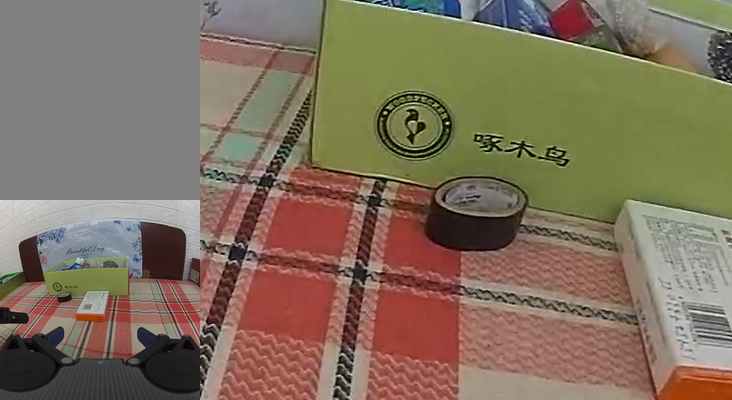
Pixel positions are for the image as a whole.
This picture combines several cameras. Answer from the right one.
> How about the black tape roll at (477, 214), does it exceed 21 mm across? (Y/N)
Y
